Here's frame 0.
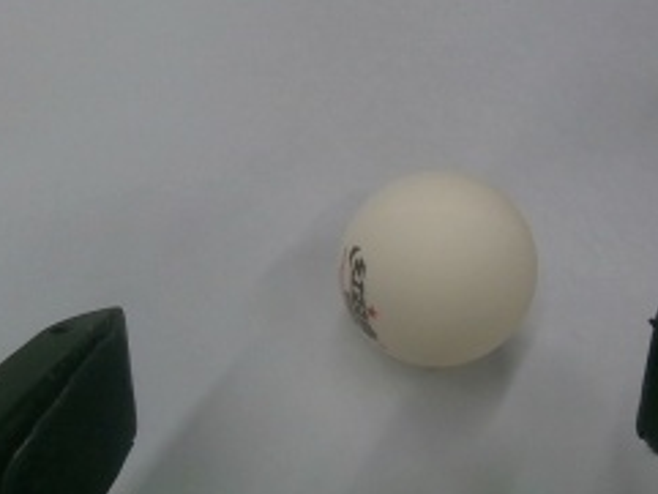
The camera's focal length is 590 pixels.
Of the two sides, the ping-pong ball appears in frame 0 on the right.
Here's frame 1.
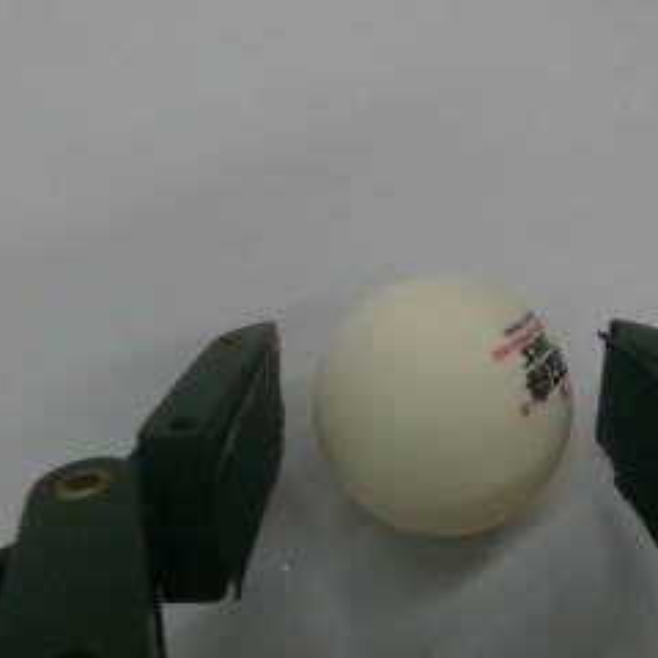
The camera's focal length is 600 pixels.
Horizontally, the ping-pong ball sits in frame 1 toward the right.
